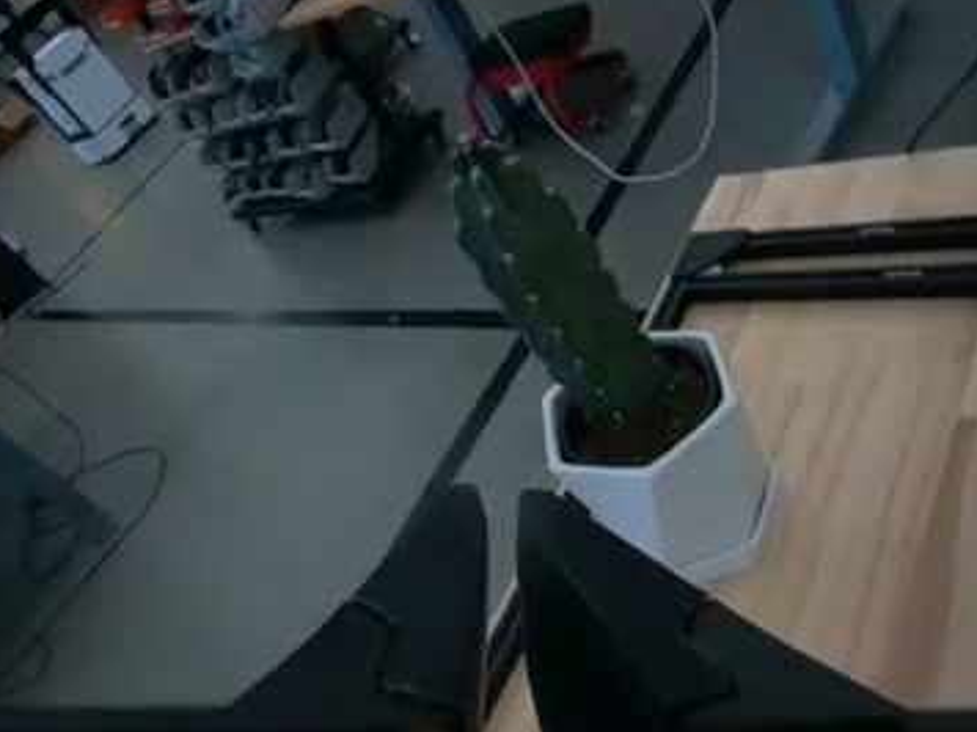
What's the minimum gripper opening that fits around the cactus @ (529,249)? approx. 5.9 cm
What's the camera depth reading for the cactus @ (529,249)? approx. 49.0 cm
